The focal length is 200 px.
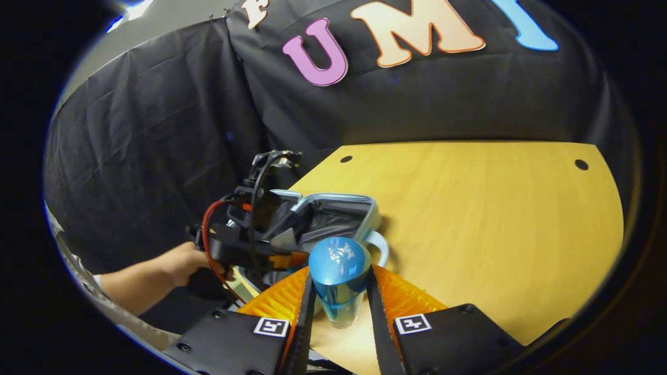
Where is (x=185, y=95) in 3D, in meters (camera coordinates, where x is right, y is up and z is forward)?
(-0.697, 0.469, 0.631)

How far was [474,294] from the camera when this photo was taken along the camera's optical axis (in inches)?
8.75

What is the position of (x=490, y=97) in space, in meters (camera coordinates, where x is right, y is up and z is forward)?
(0.501, 0.323, 0.421)

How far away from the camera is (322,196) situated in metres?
0.549

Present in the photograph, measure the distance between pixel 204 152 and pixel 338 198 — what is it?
771 millimetres

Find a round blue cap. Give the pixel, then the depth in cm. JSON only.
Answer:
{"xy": [339, 261], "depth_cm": 10.8}

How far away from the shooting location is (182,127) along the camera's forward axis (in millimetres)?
720

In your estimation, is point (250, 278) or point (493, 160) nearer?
point (250, 278)

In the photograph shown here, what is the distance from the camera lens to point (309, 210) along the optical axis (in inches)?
22.85

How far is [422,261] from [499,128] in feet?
1.882

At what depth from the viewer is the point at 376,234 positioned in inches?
15.55

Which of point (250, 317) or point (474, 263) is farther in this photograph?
point (474, 263)

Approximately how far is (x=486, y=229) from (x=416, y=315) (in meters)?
0.365

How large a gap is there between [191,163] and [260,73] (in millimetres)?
659

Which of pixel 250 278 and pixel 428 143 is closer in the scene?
pixel 250 278

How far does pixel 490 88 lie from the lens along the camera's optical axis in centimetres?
40.2

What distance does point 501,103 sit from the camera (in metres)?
0.409

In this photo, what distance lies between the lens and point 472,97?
46.6 centimetres
